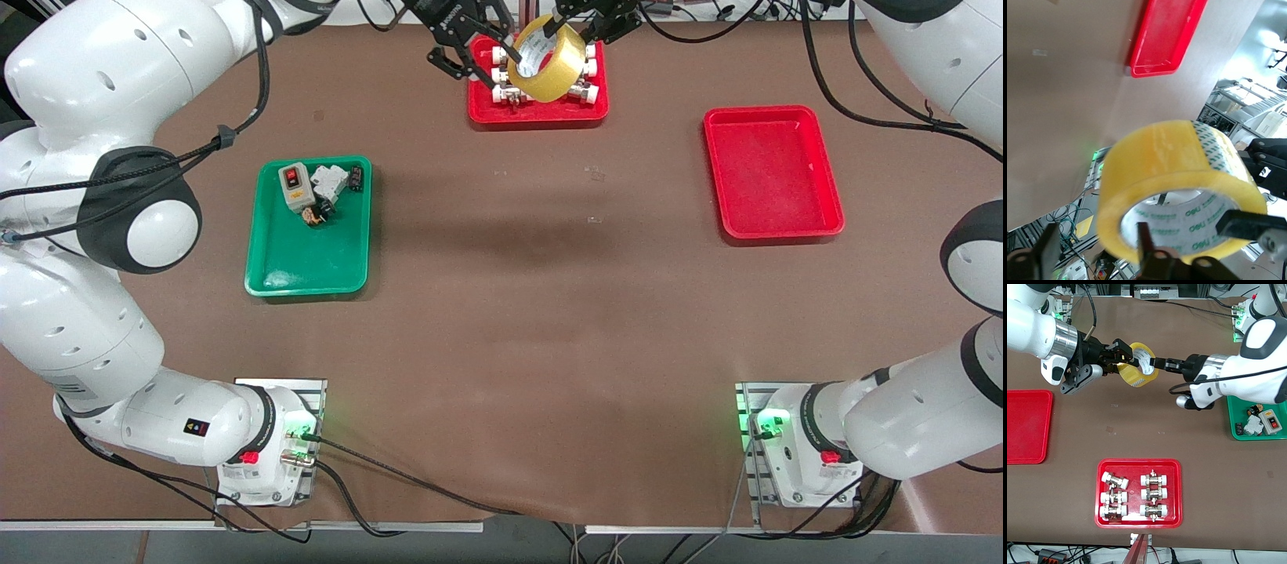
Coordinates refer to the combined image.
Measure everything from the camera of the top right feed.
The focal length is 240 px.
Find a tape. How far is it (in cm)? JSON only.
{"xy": [1174, 179], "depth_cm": 18.8}
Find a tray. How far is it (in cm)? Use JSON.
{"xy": [1167, 32], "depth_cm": 75.6}
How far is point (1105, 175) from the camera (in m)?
0.234
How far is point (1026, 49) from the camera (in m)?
0.484
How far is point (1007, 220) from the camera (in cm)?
79.1
